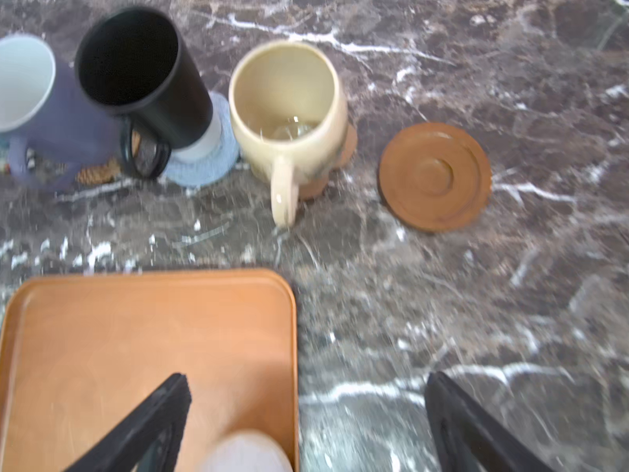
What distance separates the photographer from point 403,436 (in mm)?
243

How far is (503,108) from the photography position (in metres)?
0.293

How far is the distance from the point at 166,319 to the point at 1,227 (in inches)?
9.29

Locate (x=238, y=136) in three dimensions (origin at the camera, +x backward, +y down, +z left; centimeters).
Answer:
(-21.0, -7.5, 6.1)

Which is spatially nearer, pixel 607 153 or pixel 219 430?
pixel 219 430

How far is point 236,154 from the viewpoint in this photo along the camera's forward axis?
0.292m

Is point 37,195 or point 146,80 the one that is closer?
point 146,80

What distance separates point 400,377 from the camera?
25.2 centimetres

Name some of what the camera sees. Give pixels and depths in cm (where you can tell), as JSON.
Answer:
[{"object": "cream-yellow cup", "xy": [289, 110], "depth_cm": 26.4}, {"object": "cork coaster", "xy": [349, 145]}]

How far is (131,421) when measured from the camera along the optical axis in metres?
0.069

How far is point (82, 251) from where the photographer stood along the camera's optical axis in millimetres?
288

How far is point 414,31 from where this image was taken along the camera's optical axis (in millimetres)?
315

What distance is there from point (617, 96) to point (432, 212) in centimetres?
23.3

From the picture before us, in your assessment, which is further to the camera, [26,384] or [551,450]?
[26,384]

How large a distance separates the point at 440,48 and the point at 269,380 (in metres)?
0.384

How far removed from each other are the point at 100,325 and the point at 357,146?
326 mm

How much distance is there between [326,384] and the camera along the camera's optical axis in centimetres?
25.3

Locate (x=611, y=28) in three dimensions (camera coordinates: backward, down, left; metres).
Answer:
(-0.304, -0.213, -0.326)
